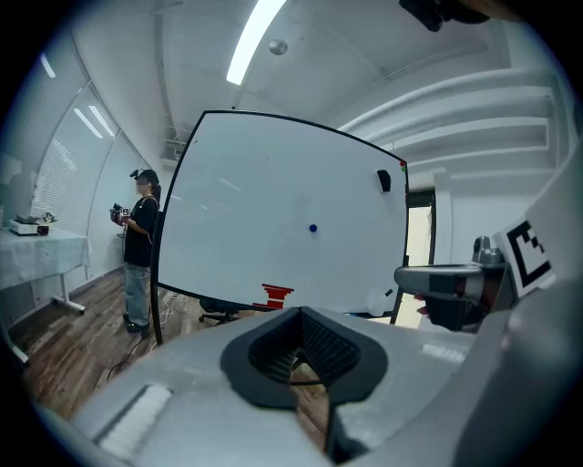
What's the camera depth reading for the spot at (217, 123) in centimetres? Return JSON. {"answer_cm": 52.4}
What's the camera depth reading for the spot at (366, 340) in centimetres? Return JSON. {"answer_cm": 5.4}
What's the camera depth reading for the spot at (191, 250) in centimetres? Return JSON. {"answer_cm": 48.5}
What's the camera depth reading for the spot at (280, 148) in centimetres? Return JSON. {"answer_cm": 55.9}
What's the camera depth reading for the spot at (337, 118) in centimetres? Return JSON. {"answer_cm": 158.2}
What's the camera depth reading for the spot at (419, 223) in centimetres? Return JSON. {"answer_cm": 97.7}
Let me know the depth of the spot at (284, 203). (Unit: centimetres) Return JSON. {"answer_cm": 54.9}
